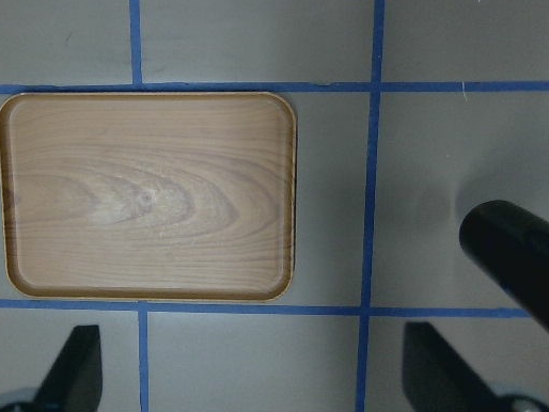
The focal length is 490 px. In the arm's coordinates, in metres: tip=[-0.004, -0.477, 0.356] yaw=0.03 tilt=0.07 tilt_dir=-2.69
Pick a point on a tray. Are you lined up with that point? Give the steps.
Tray: at (141, 195)
Going straight down, the gripper lands at: (243, 166)
Offset right in the image ≈ -0.109 m
Offset up in the image ≈ -0.032 m
Image right, in the arm's axes = (cos(yaw), sin(yaw)) = (cos(0.03), sin(0.03)) = (1.000, 0.030)
Image up, in the arm's axes = (-sin(yaw), cos(yaw)) = (-0.030, 1.000)
Move = offset right × image right + offset up × image up = -0.109 × (1.000, 0.030) + (-0.032) × (-0.030, 1.000) = (-0.108, -0.035) m
New position = tip + move = (-0.004, -0.477) + (-0.108, -0.035) = (-0.112, -0.512) m
Length of the move = √((-0.108)² + (-0.035)²) = 0.114 m
Lined up (within 0.02 m)? 0.114 ≥ 0.02, so no
